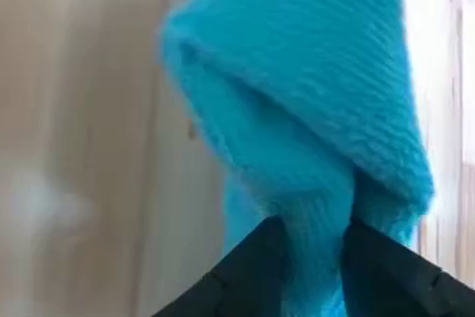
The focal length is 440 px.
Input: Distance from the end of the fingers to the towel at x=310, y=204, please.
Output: Roughly 2.0 centimetres.
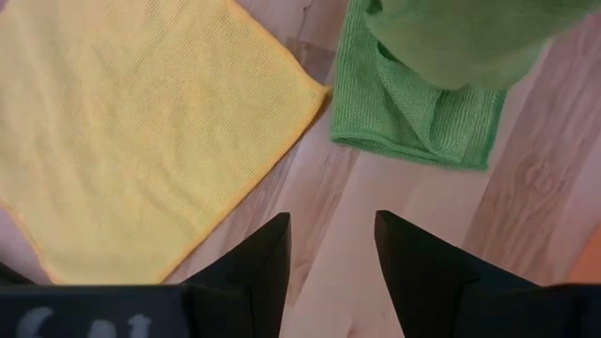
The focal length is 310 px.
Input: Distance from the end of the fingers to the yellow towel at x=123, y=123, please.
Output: Roughly 23.5 centimetres.
